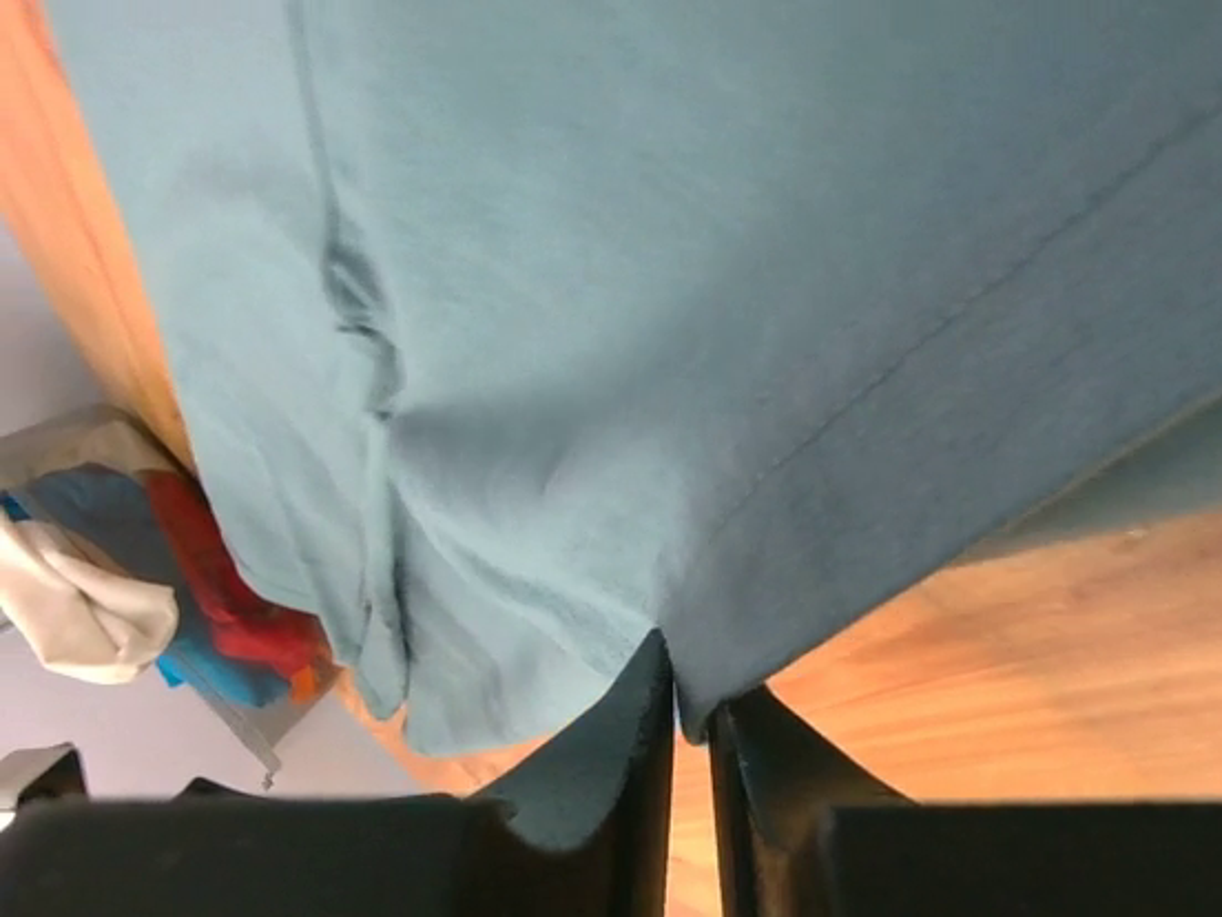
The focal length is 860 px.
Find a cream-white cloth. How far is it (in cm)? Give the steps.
Location: (96, 625)
Edge pixels: (42, 661), (93, 562)
Apparent size = √((93 - 42)² + (661 - 562)²) = 111 px
True size ≈ 6.5 cm
Depth = focal length · true size / apparent size = 860 · 6.5 / 111 = 50.4 cm
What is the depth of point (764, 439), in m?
0.14
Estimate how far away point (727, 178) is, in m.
0.11
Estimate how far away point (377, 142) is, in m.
0.15
